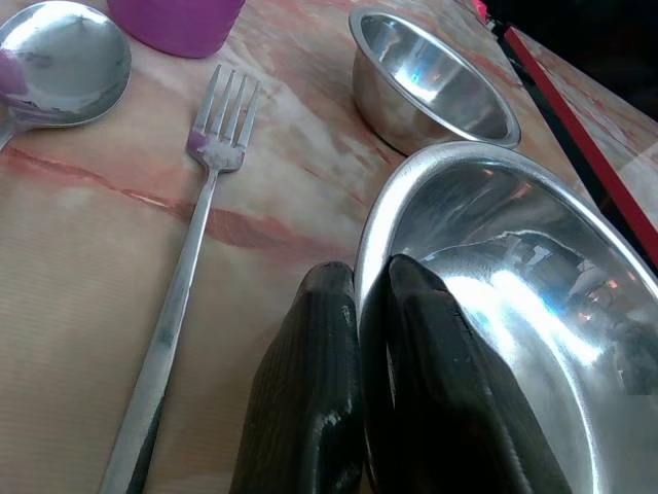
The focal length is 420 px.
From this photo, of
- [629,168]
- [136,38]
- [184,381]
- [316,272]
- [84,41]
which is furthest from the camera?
[629,168]

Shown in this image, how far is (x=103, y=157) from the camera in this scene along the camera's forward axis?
140mm

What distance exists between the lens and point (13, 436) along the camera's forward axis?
87 mm

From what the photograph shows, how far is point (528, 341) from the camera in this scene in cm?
17.4

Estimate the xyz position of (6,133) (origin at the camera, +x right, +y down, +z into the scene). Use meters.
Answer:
(-0.097, -0.034, 0.123)

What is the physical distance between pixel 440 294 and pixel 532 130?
0.395 meters

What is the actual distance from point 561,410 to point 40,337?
17.7 centimetres

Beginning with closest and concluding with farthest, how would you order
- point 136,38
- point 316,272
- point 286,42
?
point 316,272
point 136,38
point 286,42

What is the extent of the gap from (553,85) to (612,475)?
58.8 cm

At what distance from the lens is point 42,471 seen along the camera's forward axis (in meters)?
0.086

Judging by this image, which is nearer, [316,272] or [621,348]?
[316,272]

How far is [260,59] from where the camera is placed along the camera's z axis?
228mm

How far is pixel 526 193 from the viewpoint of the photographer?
153mm

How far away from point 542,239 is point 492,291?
28 mm

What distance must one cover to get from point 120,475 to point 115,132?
0.112 m

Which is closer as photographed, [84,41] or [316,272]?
[316,272]

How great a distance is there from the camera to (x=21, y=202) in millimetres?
117

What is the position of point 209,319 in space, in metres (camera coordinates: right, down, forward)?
(-0.037, 0.021, 0.124)

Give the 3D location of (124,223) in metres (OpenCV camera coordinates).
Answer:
(-0.065, -0.007, 0.129)

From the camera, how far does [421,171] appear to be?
11.7cm

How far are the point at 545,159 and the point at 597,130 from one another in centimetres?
26.0

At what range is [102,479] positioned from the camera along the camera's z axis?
90mm

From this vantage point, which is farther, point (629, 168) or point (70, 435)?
point (629, 168)
